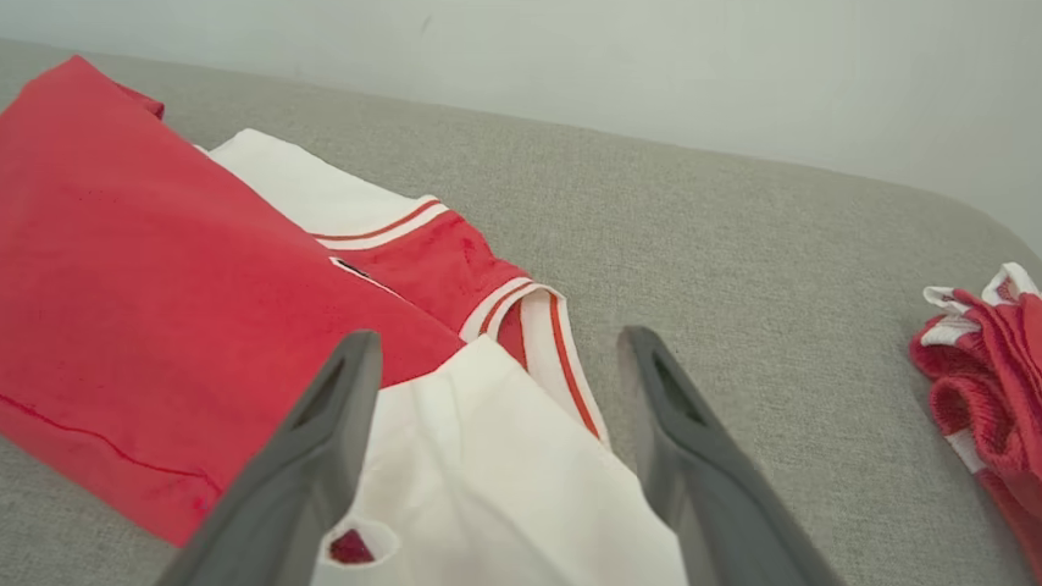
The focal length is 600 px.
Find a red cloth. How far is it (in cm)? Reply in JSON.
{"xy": [83, 282], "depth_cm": 19.7}
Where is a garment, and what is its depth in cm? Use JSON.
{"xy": [398, 237], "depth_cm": 27.7}
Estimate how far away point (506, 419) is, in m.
0.16
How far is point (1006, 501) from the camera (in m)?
0.23
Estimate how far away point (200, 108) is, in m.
0.36
